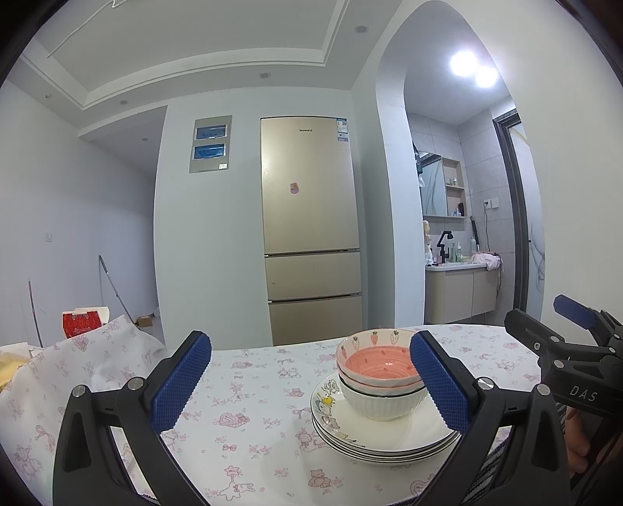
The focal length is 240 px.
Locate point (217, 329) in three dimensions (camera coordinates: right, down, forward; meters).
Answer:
(-0.724, 0.522, 1.702)

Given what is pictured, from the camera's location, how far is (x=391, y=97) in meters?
1.403

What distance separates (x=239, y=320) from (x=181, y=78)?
2.090 meters

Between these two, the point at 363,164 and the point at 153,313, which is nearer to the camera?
the point at 363,164

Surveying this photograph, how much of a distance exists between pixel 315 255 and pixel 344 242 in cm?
17.5

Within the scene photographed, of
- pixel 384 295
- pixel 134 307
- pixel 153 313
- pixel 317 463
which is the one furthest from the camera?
pixel 153 313

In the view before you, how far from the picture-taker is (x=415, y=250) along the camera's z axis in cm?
145.5

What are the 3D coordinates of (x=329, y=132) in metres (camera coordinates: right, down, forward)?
(0.108, -0.778, 1.283)

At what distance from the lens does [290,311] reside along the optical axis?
1260 mm

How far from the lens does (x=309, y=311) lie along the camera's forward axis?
1.276 meters

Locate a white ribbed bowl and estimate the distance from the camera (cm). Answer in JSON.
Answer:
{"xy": [384, 403], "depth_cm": 21.0}

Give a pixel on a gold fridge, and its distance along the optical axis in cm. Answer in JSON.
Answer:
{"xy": [312, 226], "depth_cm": 128.0}

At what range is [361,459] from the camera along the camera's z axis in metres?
0.177

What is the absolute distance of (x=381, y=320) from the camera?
1.643 m

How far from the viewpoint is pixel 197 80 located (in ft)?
4.660

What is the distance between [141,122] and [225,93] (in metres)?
0.986

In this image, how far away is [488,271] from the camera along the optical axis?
1569mm

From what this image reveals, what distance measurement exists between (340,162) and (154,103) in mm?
1913

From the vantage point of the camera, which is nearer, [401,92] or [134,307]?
[401,92]
